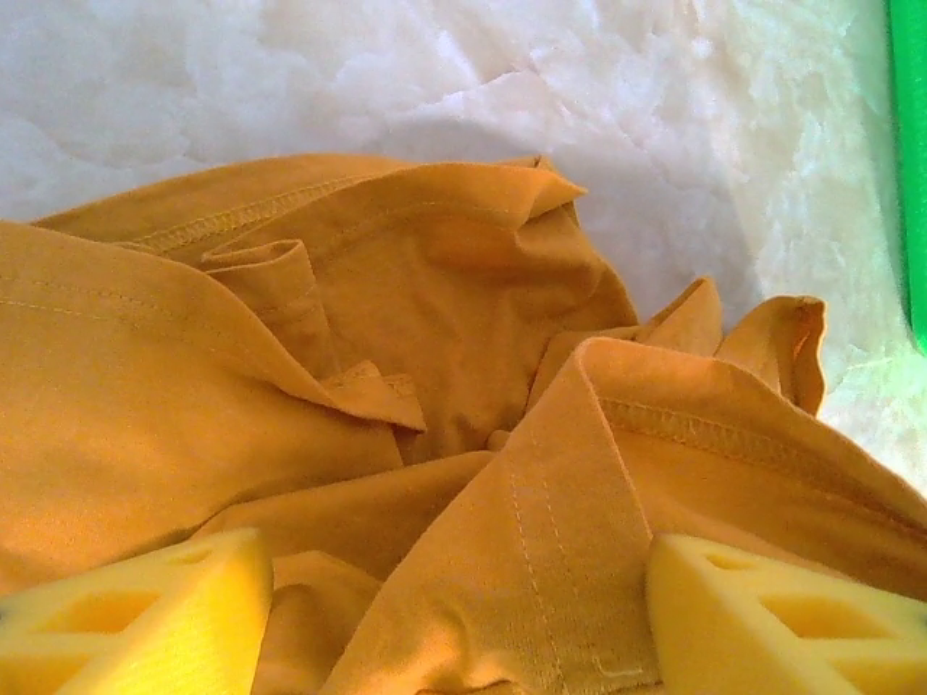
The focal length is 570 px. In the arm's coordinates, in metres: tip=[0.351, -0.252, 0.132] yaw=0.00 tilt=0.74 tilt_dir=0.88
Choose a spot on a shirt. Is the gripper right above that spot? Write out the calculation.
Shirt: at (565, 478)
Spot straight below the gripper: (424, 544)
Gap right in the picture ≈ 0.022 m
Gap up in the picture ≈ 0.012 m
Picture right, in the arm's axes = (cos(yaw), sin(yaw)) = (cos(0.00), sin(0.00)) = (1.000, 0.000)
Picture up, in the arm's axes = (-sin(yaw), cos(yaw)) = (0.000, 1.000)
Move = gap right × picture right + gap up × picture up = 0.022 × (1.000, 0.000) + 0.012 × (0.000, 1.000) = (0.022, 0.012) m
Goal = tip + move = (0.351, -0.252) + (0.022, 0.012) = (0.373, -0.240) m
Distance to move = √(0.022² + 0.012²) = 0.025 m
Lined up (within 0.02 m)? 0.025 ≥ 0.02, so no
